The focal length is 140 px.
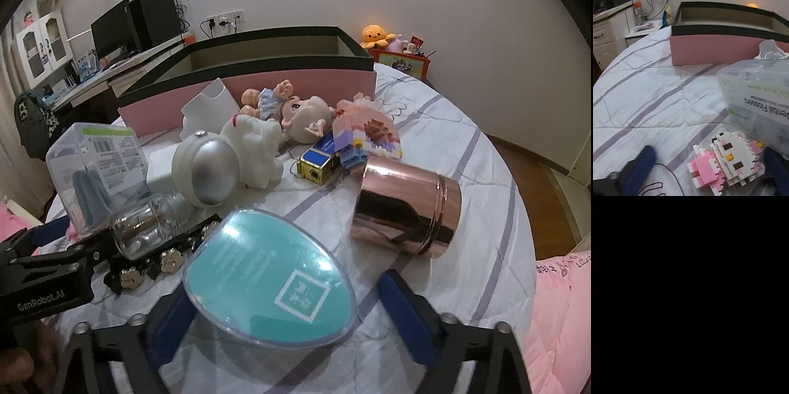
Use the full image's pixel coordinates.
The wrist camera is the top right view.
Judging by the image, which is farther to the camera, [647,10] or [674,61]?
[647,10]

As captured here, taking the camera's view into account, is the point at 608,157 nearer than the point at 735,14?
Yes

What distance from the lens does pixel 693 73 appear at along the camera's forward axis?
0.586 ft

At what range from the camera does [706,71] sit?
0.594ft

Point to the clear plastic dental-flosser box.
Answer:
(774, 103)

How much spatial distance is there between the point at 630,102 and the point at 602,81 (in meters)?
0.08

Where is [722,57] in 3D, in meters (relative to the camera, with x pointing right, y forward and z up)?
(0.044, 0.186, 0.059)

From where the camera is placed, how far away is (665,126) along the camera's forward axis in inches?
4.92

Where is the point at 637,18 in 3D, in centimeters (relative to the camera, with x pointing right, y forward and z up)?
(-55.9, 113.4, 79.4)

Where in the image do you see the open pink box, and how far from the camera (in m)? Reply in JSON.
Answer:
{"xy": [734, 50], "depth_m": 0.177}

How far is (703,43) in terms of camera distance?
170 millimetres

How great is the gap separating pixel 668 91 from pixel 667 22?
1196 millimetres

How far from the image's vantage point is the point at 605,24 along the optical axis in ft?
2.57

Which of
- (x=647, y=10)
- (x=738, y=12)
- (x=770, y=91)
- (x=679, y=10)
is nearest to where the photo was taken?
(x=770, y=91)

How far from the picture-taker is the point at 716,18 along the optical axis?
340mm

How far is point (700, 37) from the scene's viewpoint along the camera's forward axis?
0.16m

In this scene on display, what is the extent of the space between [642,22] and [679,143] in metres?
1.44

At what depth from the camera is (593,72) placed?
1473 millimetres

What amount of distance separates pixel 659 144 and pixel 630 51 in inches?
7.59
